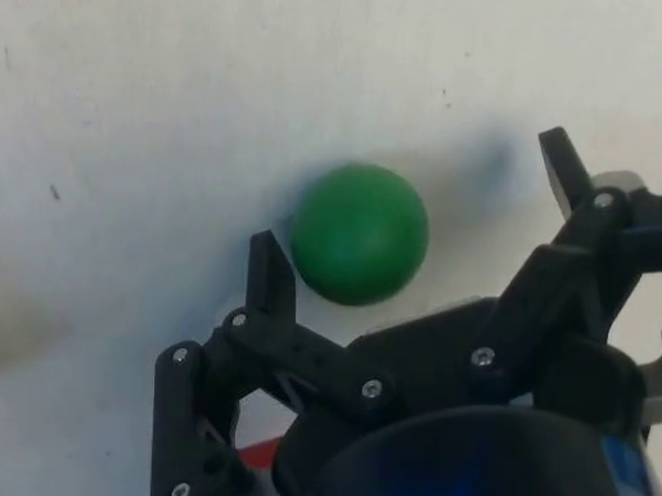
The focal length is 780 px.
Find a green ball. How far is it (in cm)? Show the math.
Location: (360, 226)
Edge pixels: (324, 296), (396, 175)
Span in pixels = sqrt((396 - 324)**2 + (296 - 175)**2) = 141 px
True span ~ 4.3 cm
Distance = focal length * true span / span in pixels = 780 * 4.3 / 141 = 23.8 cm
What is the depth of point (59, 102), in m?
0.23
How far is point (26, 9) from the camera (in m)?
0.21
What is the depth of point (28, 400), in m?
0.29
